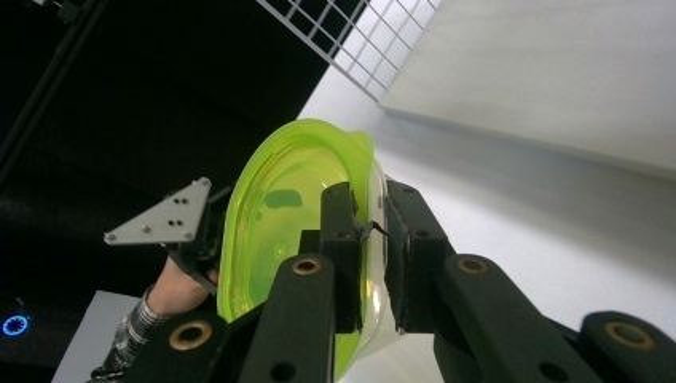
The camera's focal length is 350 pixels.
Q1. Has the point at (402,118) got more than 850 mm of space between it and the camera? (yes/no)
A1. no

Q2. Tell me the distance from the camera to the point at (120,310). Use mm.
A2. 1163 mm

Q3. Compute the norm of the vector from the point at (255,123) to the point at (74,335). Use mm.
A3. 940 mm

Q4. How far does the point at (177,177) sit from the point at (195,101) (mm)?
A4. 256 mm

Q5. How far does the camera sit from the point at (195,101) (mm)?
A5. 1097 mm

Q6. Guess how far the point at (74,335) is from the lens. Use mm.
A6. 1154 mm

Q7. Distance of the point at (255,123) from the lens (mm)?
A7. 1214 mm

